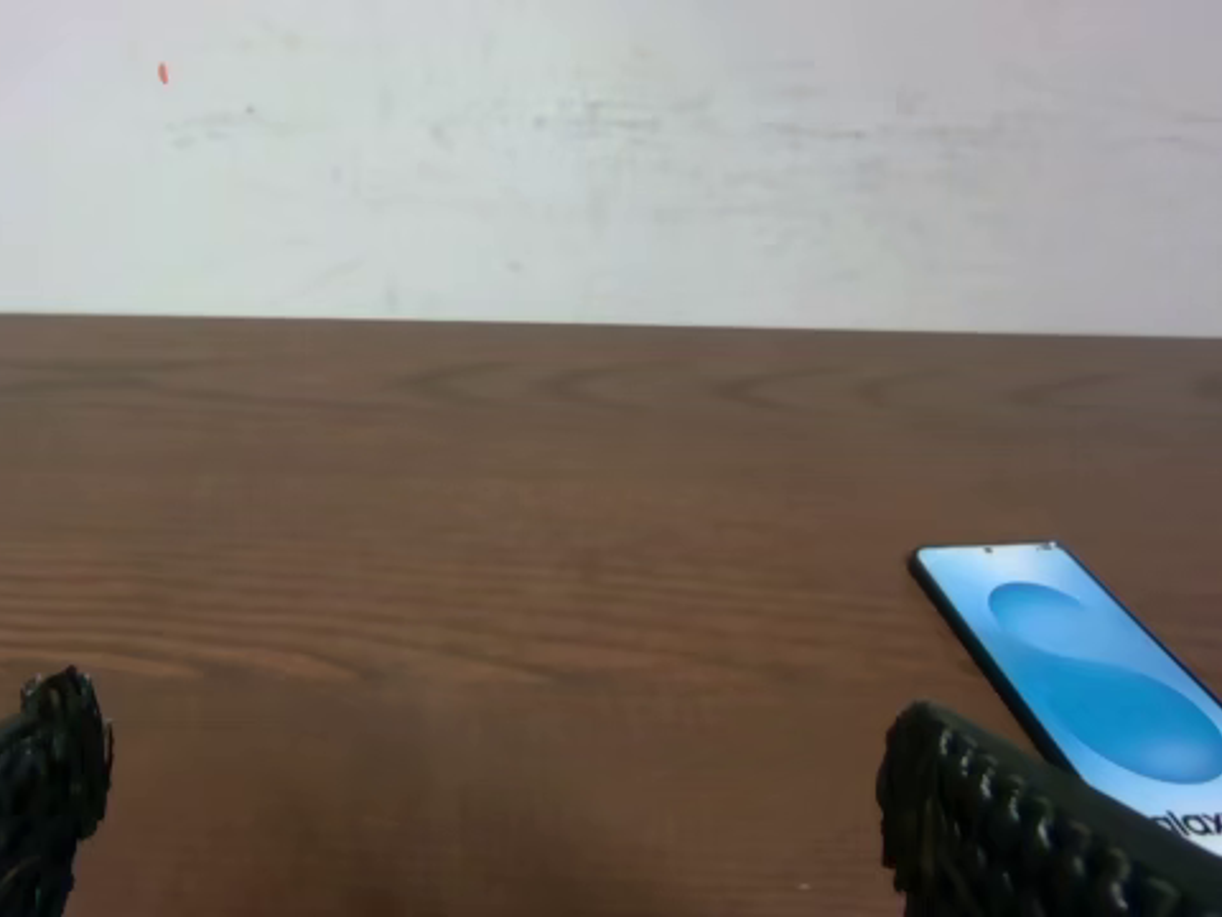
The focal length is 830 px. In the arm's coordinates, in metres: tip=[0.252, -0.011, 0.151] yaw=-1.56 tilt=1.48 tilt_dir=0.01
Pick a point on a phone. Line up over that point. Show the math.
Phone: at (1118, 714)
Spot straight below the gripper: below the picture
Error right in the picture ≈ 0.234 m
Error up in the picture ≈ 0.144 m
Picture right, in the arm's axes = (cos(yaw), sin(yaw)) = (cos(-1.56), sin(-1.56)) = (0.011, -1.000)
Picture up, in the arm's axes = (-sin(yaw), cos(yaw)) = (1.000, 0.011)
Move = error right × picture right + error up × picture up = 0.234 × (0.011, -1.000) + 0.144 × (1.000, 0.011) = (0.147, -0.232) m
Target = tip + move = (0.252, -0.011) + (0.147, -0.232) = (0.399, -0.243) m
Length of the move = √(0.147² + (-0.232)²) = 0.275 m
Lined up before the move (within 0.02 m)? 0.275 ≥ 0.02, so no
